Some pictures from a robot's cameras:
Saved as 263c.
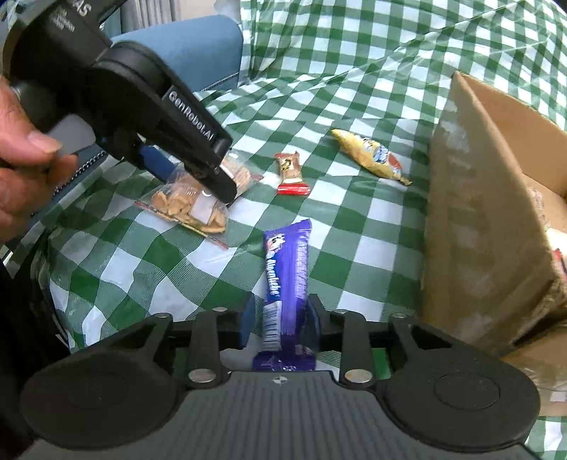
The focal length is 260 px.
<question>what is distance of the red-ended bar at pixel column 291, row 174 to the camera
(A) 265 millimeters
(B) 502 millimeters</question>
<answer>(A) 265 millimeters</answer>
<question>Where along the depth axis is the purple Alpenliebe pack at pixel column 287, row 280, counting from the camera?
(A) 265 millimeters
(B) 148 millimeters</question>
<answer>(B) 148 millimeters</answer>
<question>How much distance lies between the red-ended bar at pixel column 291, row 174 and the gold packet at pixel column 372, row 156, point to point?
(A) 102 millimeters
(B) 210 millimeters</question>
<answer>(A) 102 millimeters</answer>
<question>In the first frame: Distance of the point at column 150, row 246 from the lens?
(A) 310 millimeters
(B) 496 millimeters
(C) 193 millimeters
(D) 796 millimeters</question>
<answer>(C) 193 millimeters</answer>
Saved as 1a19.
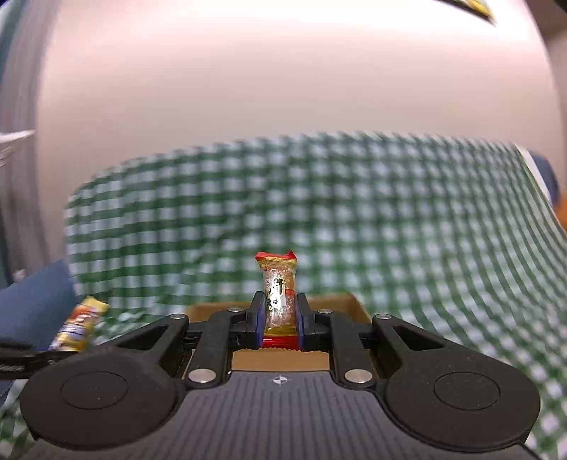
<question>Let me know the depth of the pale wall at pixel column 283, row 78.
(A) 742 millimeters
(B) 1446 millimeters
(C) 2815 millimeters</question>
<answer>(A) 742 millimeters</answer>
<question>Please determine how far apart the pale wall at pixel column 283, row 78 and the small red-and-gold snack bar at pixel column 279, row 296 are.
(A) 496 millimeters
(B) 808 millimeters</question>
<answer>(B) 808 millimeters</answer>
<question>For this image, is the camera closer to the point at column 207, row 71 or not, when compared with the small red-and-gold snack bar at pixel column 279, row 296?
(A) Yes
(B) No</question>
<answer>(B) No</answer>
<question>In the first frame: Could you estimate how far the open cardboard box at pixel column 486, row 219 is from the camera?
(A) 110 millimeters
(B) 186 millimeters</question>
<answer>(A) 110 millimeters</answer>
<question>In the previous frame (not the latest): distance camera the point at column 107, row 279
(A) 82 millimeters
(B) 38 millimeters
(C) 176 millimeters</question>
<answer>(C) 176 millimeters</answer>
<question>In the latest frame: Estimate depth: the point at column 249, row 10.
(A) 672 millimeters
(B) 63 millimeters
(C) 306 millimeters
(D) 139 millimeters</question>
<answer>(A) 672 millimeters</answer>
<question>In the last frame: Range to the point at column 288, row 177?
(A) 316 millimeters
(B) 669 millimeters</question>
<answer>(B) 669 millimeters</answer>
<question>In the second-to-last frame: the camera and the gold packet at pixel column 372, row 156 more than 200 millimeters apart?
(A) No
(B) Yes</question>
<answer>(B) Yes</answer>
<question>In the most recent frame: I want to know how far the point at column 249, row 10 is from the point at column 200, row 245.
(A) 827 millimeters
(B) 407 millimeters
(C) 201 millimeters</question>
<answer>(A) 827 millimeters</answer>
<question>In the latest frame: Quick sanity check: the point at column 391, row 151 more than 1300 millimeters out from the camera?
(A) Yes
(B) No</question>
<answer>(B) No</answer>
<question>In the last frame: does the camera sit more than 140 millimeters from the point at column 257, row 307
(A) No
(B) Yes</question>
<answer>(A) No</answer>
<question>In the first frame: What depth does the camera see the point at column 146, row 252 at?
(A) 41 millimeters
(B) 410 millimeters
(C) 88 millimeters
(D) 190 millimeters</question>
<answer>(D) 190 millimeters</answer>
